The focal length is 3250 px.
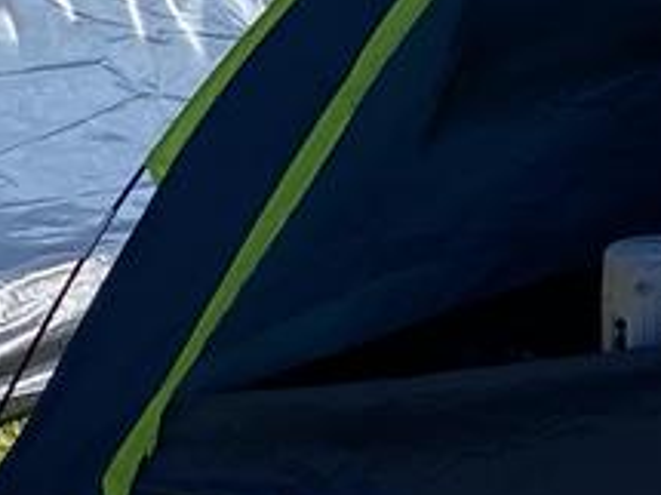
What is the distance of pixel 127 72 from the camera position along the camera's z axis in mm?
6196

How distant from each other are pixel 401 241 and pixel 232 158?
38cm

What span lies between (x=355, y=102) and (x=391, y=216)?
0.32 metres

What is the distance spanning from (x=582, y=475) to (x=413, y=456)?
27 cm

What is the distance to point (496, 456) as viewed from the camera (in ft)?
14.8

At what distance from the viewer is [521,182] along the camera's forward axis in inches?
209

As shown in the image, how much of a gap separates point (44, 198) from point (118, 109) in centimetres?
25

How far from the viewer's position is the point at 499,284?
5283mm

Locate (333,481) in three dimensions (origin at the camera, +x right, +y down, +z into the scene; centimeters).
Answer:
(0, 33, 462)

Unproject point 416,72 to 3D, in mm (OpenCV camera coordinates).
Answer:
(129, -264, 4901)

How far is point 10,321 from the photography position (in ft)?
19.5

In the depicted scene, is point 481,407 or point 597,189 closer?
point 481,407

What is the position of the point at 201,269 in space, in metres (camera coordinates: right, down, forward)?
(-0.19, 0.03, 4.82)

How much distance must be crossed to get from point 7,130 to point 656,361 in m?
1.91

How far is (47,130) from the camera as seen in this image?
19.9 ft

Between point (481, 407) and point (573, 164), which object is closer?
point (481, 407)

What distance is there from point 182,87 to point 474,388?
1.82 metres

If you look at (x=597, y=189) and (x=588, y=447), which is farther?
(x=597, y=189)

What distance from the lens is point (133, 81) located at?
6195 millimetres

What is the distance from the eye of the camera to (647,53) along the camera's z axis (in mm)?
5395

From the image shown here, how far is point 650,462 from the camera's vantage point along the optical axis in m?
4.37
